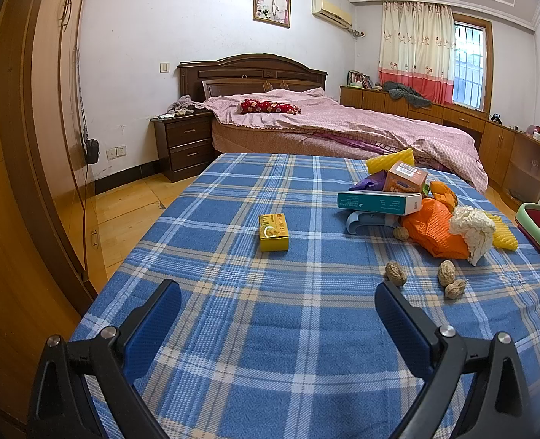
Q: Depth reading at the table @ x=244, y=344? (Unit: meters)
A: Approx. 0.14 metres
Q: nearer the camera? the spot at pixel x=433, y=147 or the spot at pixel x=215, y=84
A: The spot at pixel x=433, y=147
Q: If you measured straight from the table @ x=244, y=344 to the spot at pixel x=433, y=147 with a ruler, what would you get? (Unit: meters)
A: Approx. 0.97 metres
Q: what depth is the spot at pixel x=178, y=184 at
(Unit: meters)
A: Approx. 1.73 metres
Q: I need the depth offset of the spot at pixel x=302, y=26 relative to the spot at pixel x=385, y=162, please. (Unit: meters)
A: Approx. 1.91 metres
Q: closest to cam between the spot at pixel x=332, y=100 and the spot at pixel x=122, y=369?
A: The spot at pixel x=122, y=369
